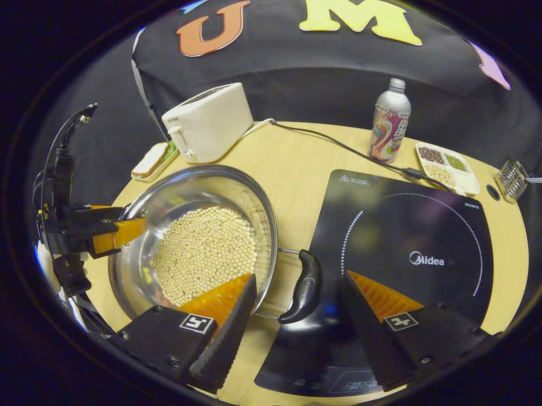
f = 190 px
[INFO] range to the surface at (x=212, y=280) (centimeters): 20.5
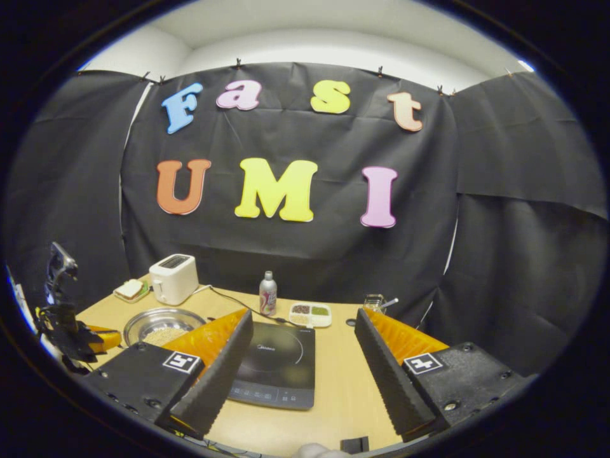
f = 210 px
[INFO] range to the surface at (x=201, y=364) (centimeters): 6.3
